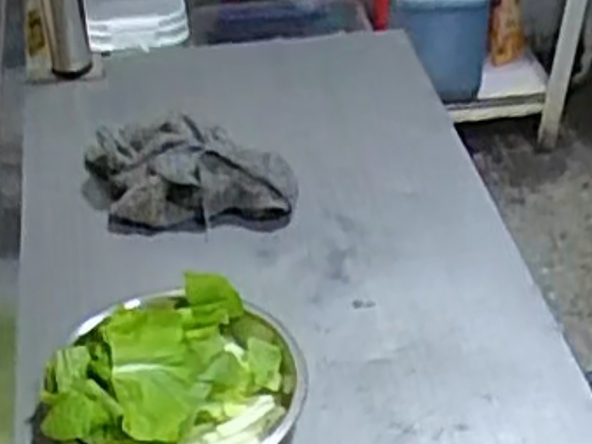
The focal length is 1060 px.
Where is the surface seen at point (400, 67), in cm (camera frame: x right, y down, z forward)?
(8.9, -13.1, 93.5)

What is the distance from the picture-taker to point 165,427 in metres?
0.565

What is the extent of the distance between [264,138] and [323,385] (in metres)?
0.225

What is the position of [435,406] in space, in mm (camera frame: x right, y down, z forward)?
(82, 109, 627)

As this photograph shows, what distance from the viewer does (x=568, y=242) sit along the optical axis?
1948 mm

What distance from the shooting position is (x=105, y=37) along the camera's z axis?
1.925 m

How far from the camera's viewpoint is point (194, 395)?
586 millimetres

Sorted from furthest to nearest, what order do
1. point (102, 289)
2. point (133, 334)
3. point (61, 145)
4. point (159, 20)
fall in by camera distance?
point (159, 20)
point (61, 145)
point (102, 289)
point (133, 334)

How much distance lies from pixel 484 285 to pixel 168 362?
23.4 cm

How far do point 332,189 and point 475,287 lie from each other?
5.35 inches

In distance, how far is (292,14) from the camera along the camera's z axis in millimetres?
2265

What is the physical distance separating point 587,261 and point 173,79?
1178 millimetres

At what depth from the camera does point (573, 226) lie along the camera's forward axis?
1.976 metres

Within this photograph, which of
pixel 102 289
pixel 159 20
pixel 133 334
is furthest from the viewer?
pixel 159 20

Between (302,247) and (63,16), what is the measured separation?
1.055 ft

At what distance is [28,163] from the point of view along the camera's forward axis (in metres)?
0.803

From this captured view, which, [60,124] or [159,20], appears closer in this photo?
[60,124]

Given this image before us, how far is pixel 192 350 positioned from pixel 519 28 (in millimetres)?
1829

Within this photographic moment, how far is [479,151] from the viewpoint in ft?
7.033

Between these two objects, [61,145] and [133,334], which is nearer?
[133,334]

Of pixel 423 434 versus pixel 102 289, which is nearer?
pixel 423 434

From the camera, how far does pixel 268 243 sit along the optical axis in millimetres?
753

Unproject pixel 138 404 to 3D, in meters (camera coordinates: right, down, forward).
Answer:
(-0.086, 0.100, 0.570)
